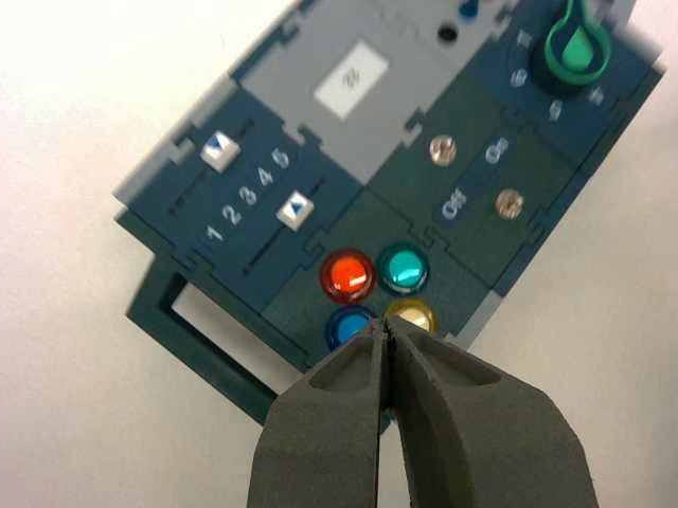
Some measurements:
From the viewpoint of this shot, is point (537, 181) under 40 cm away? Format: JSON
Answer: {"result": true}
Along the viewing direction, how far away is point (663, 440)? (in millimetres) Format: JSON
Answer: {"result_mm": 365}
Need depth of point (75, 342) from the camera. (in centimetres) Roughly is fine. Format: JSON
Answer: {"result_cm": 34}
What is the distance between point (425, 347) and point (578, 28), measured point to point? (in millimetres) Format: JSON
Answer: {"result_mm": 274}
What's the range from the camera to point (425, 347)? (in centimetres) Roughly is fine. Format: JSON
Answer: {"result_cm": 11}
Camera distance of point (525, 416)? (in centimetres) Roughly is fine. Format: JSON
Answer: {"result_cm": 7}
